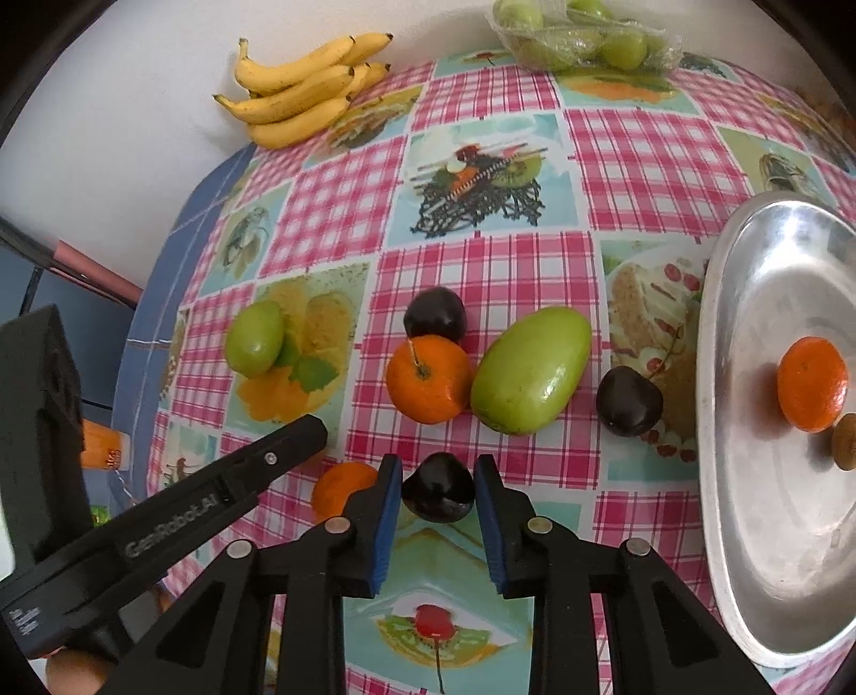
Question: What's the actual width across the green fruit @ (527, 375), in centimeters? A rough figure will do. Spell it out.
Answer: three centimetres

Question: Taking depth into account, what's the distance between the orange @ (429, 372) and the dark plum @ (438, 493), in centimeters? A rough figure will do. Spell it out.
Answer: five centimetres

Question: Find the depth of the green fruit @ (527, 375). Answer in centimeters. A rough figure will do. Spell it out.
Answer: eleven centimetres

